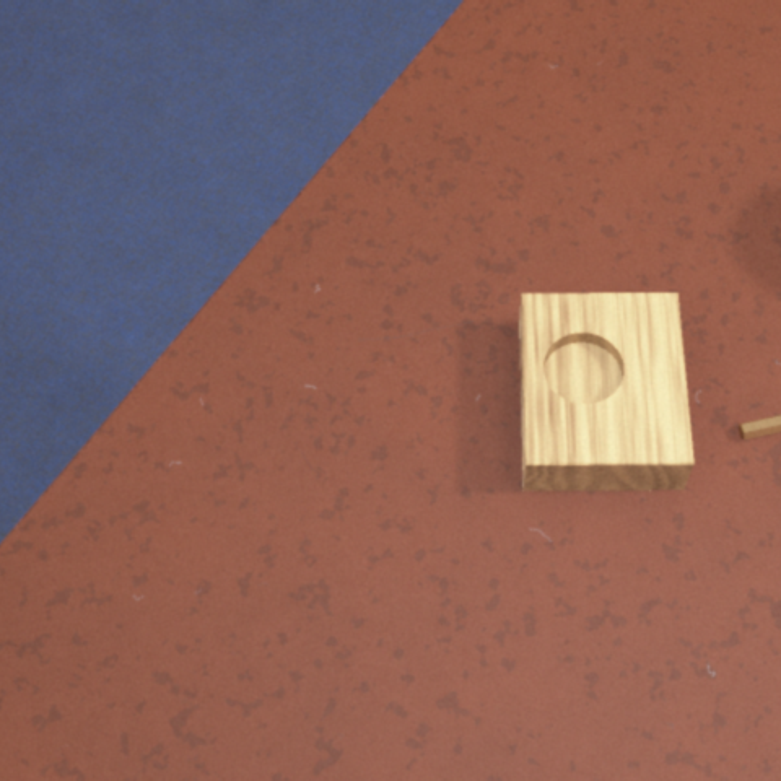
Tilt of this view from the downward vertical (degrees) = 27
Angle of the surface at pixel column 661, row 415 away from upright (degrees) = 90
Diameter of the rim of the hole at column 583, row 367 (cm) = 3
